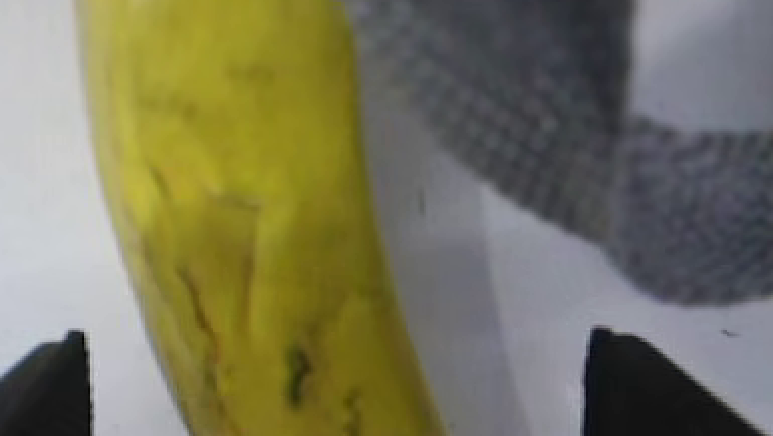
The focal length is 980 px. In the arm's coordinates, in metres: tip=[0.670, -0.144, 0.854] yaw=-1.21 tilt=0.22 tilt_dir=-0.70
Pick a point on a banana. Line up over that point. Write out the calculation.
Banana: at (223, 91)
Going straight down, the gripper lands at: (325, 377)
Error right in the image ≈ -0.012 m
Error up in the image ≈ 0.037 m
Image right, in the arm's axes = (cos(yaw), sin(yaw)) = (cos(-1.21), sin(-1.21)) = (0.353, -0.936)
Image up, in the arm's axes = (-sin(yaw), cos(yaw)) = (0.936, 0.353)
Move = error right × image right + error up × image up = -0.012 × (0.353, -0.936) + 0.037 × (0.936, 0.353) = (0.030, 0.024) m
Goal = tip + move = (0.670, -0.144) + (0.030, 0.024) = (0.700, -0.120) m
Distance to move = √(0.030² + 0.024²) = 0.038 m
Lined up before moving (within 0.02 m)? 0.038 ≥ 0.02, so no
